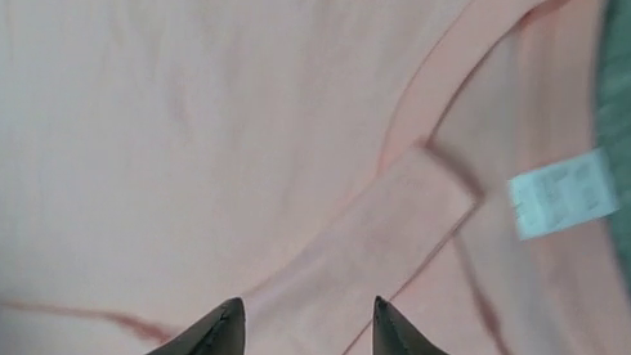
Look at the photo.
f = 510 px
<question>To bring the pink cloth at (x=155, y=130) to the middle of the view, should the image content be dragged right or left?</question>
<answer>right</answer>
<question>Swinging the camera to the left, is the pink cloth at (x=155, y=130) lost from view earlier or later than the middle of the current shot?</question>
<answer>later</answer>
